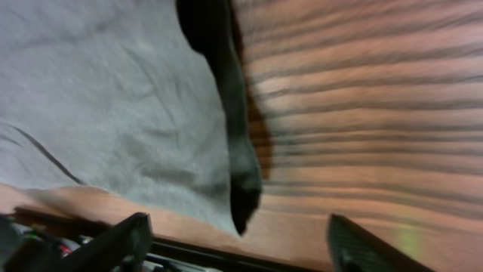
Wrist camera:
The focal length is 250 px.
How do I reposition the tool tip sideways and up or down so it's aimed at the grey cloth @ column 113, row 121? To aim the arm at the grey cloth @ column 113, row 121, jog it 0.073 metres left and 0.020 metres up.
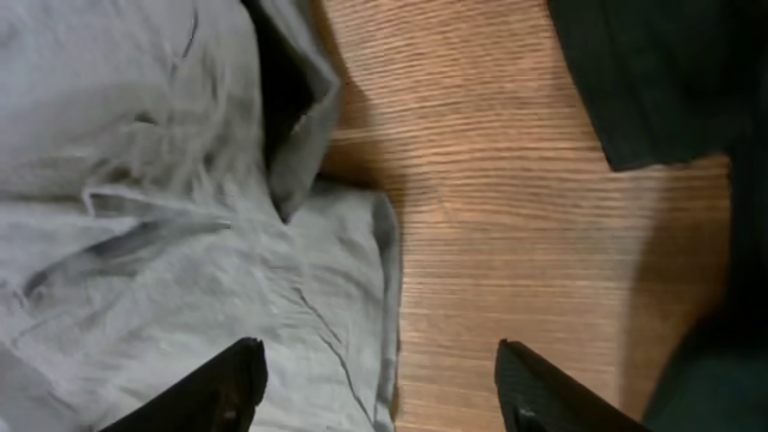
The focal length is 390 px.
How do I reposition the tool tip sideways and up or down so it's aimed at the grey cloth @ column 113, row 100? To aim the arm at the grey cloth @ column 113, row 100, jog it 0.136 metres left and 0.043 metres up.
